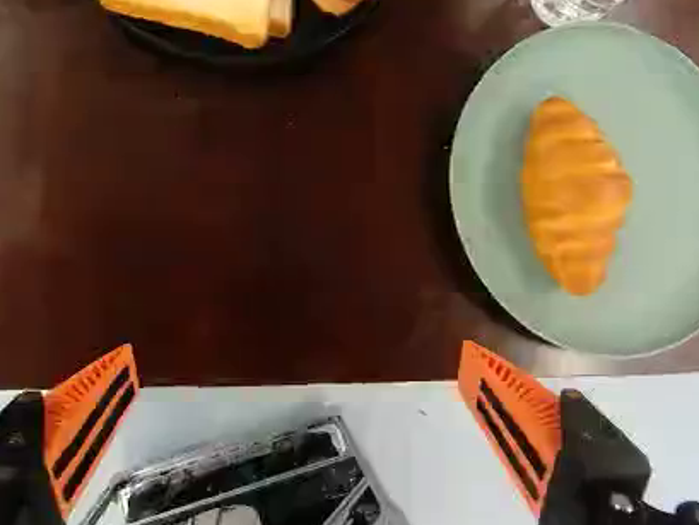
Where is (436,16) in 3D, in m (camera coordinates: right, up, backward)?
(0.067, 0.194, -0.327)

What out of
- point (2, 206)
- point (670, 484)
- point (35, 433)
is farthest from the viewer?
point (670, 484)

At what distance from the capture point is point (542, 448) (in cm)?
13.0

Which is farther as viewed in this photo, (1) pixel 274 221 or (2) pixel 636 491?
(1) pixel 274 221

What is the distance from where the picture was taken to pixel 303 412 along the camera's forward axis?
1020 mm

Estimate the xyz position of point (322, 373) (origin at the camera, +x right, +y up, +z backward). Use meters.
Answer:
(-0.021, -0.081, -0.298)

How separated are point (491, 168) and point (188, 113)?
0.747 feet

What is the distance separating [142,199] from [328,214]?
5.32 inches

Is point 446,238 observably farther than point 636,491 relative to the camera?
Yes

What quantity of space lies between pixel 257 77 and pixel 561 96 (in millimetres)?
236

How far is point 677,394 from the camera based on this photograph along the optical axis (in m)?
1.222

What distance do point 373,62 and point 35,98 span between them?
0.249 metres

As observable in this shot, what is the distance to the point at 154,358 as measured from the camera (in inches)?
10.71

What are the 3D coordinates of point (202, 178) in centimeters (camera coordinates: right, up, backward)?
(-10.7, 6.1, -28.3)

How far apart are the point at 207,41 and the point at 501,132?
0.226 meters

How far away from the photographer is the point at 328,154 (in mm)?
305

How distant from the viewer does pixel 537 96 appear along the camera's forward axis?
1.085 feet

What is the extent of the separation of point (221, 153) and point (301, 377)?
0.173 metres

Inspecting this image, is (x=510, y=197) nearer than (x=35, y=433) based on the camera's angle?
No

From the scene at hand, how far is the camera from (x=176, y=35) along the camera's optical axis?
0.887 feet

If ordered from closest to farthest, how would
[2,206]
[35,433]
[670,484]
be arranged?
[35,433] → [2,206] → [670,484]

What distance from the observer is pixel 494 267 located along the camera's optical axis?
1.040 ft

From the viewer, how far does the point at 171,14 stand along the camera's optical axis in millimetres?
252
